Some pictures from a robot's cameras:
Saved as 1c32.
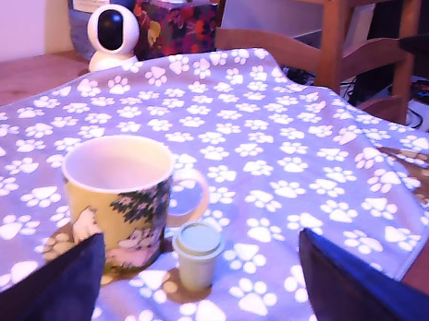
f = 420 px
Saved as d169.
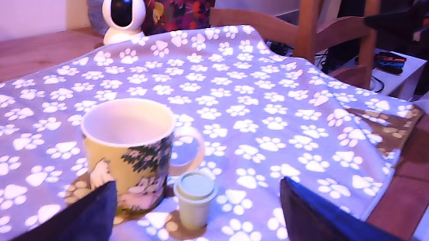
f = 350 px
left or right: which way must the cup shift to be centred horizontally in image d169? Right.
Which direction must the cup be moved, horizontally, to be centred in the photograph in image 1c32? Right.
